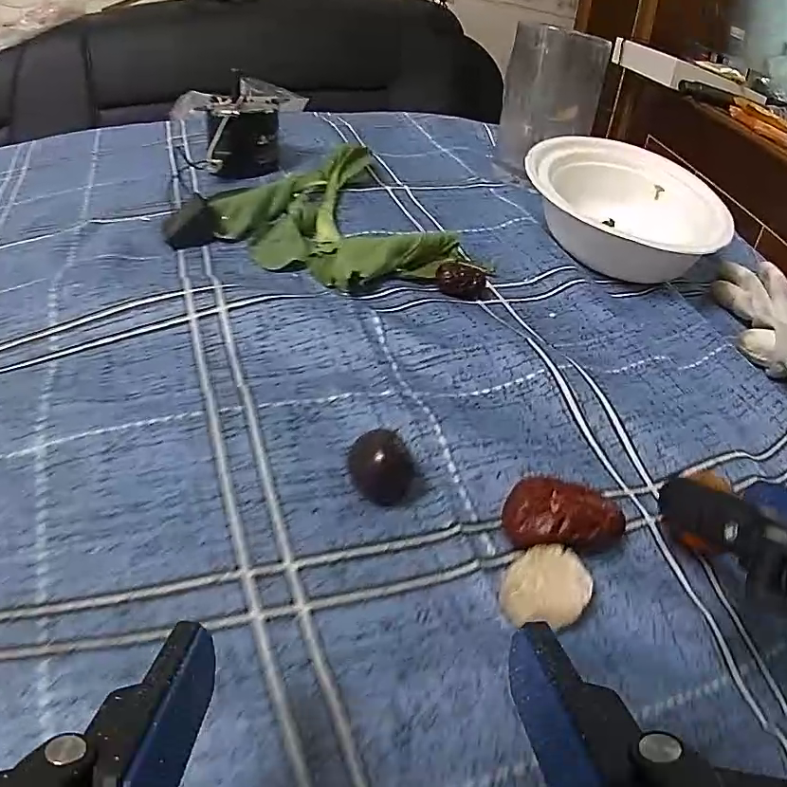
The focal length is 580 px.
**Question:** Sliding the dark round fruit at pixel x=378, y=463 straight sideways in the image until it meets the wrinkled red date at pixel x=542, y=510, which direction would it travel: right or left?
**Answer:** right

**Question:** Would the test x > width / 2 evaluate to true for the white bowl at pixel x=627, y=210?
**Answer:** yes

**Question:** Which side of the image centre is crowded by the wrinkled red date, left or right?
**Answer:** right

